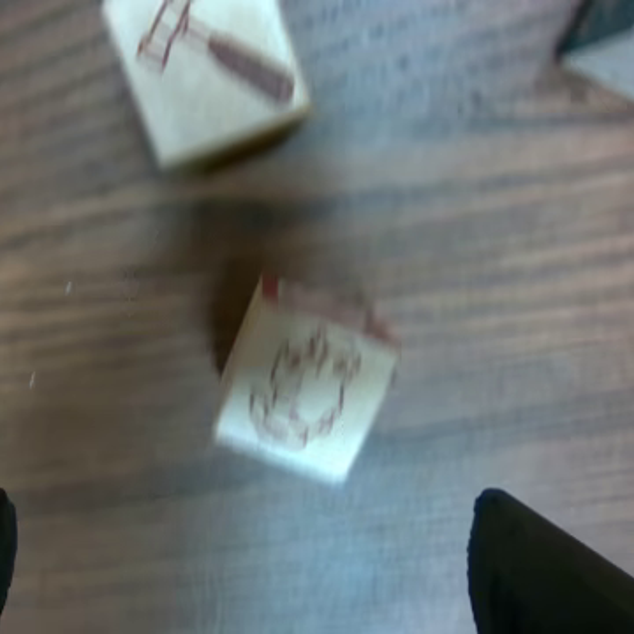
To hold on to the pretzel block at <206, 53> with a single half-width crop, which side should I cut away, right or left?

right

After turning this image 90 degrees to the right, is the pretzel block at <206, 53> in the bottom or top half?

top

